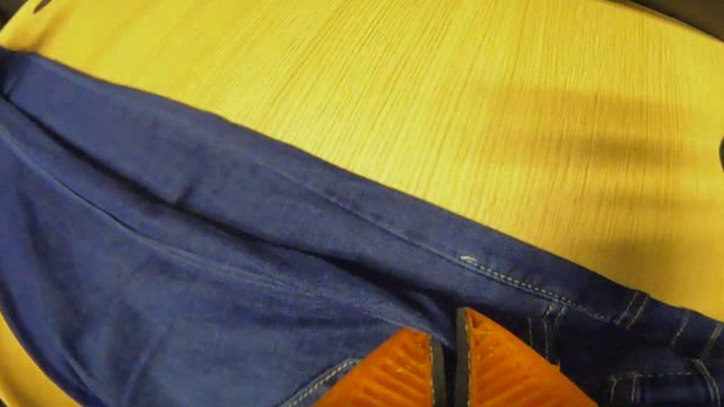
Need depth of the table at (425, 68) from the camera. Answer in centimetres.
About 20.0 cm
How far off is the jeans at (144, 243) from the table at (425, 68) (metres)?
About 0.203 m
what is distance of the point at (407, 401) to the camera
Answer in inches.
About 3.7 in
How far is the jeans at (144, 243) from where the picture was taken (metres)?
About 0.193 m
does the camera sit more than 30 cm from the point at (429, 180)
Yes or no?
No
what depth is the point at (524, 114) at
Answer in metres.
About 0.186 m
